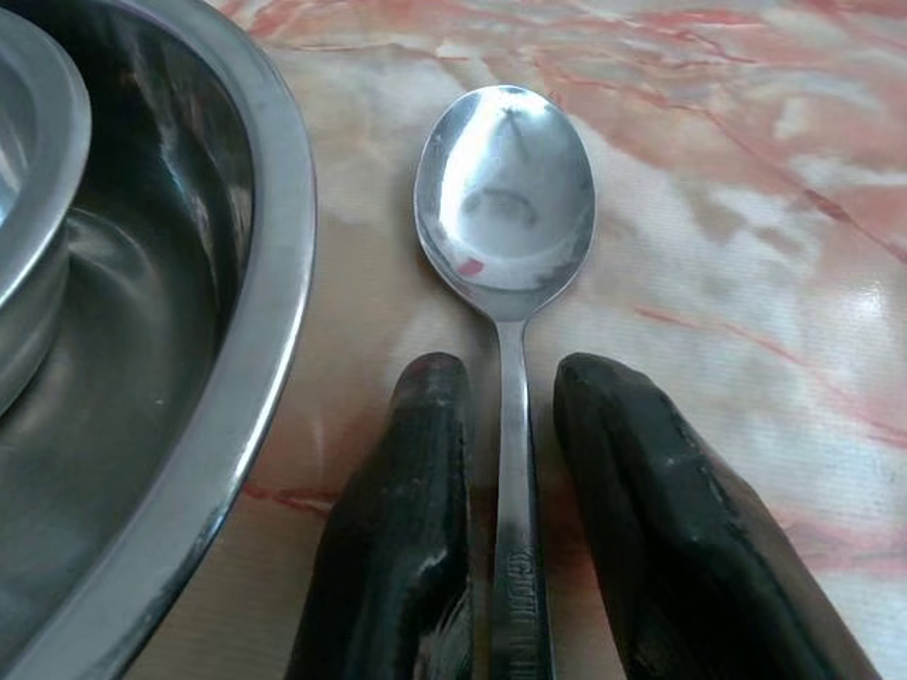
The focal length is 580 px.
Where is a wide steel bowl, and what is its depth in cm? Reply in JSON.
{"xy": [46, 114], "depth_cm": 9.2}
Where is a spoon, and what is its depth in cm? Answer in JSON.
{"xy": [505, 190], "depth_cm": 13.8}
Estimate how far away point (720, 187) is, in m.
0.15
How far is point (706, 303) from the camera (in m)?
0.12
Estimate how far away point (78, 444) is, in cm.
10.0
